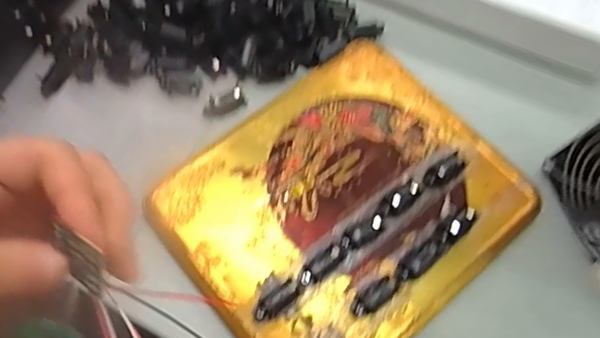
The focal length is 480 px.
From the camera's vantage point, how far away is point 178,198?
345 millimetres

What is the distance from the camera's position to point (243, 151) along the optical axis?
1.199 feet

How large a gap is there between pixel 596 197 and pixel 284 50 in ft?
0.814

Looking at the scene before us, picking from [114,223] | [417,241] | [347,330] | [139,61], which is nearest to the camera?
[114,223]

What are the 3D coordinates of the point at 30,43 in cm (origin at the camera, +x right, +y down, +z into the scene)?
(-22.8, -10.6, 38.9)

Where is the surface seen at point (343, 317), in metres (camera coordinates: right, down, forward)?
(0.028, 0.098, 0.322)

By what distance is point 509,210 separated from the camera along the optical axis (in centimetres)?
37.4

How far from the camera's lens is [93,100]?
1.255 feet

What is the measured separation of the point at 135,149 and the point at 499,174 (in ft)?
0.908

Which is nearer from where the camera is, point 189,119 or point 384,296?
point 384,296

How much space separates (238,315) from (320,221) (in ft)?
0.289

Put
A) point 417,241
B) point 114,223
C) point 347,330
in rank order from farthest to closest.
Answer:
point 417,241 → point 347,330 → point 114,223

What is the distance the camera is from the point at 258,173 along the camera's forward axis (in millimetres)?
359

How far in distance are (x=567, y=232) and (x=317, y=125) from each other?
19.2 cm

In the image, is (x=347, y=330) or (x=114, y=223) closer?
(x=114, y=223)

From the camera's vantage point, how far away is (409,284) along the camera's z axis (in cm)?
33.8

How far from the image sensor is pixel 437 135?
1.293ft

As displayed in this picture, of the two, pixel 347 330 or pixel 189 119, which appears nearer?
pixel 347 330

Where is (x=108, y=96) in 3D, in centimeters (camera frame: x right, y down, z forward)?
(-15.9, -6.0, 38.7)

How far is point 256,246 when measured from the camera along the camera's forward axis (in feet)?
1.103

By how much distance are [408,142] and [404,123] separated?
0.055ft

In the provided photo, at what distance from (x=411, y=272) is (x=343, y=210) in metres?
0.062

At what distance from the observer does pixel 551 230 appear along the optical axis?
1.231ft
